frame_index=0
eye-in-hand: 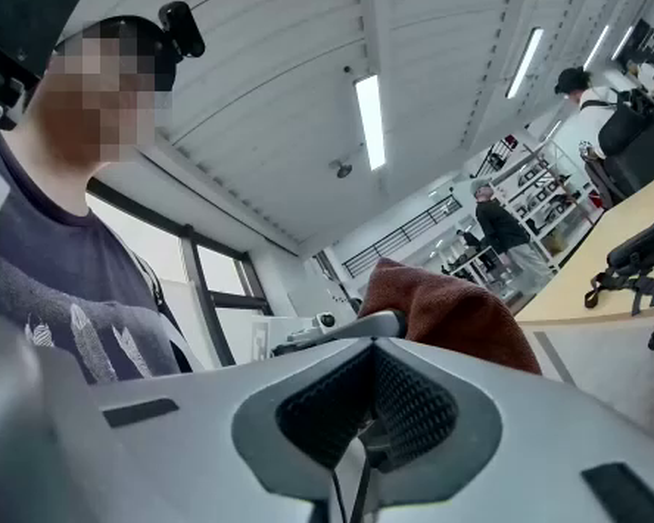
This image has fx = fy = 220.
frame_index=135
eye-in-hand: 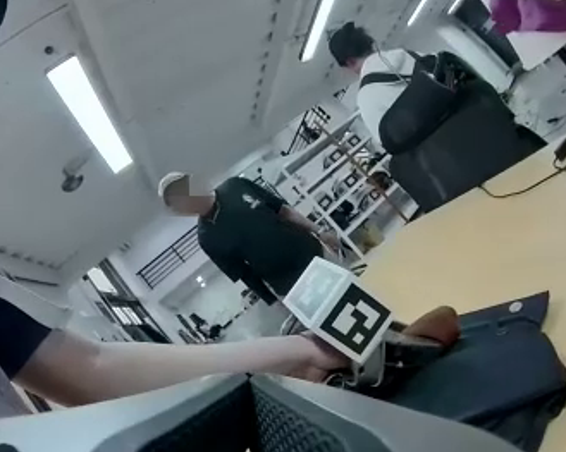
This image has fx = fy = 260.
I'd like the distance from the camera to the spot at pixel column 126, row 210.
10.6 ft

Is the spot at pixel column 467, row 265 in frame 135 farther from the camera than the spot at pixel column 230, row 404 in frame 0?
yes

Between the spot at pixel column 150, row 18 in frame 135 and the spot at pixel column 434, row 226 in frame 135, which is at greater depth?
the spot at pixel column 150, row 18 in frame 135

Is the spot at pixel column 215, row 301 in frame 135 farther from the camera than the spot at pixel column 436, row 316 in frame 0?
yes

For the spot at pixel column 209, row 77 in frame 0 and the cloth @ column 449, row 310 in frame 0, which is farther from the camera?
the spot at pixel column 209, row 77 in frame 0

